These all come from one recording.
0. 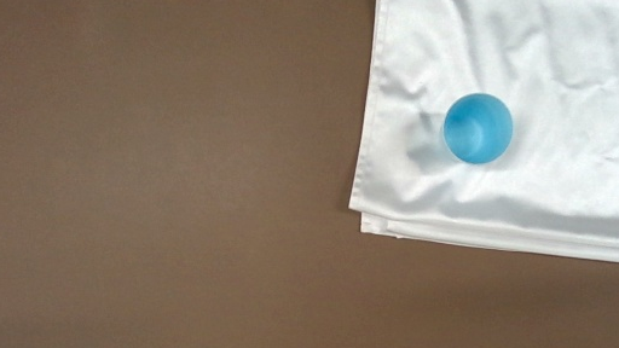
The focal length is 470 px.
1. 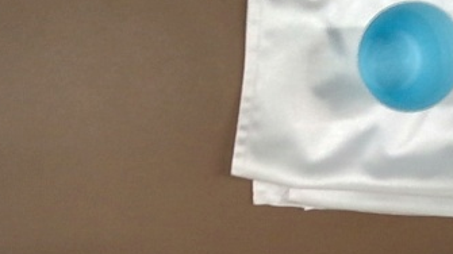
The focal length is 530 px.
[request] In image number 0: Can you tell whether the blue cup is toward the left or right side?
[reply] right
